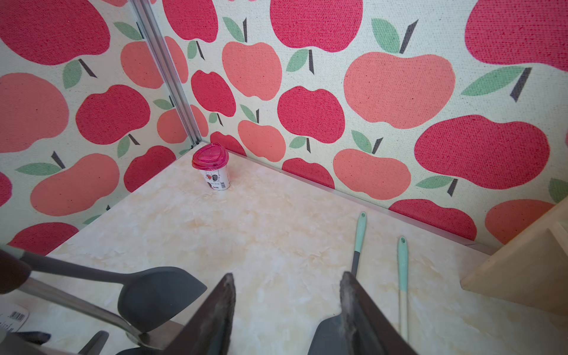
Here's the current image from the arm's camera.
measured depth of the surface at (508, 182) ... 373 mm
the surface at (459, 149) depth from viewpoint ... 383 mm
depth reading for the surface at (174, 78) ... 669 mm
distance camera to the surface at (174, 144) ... 765 mm
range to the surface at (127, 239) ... 499 mm
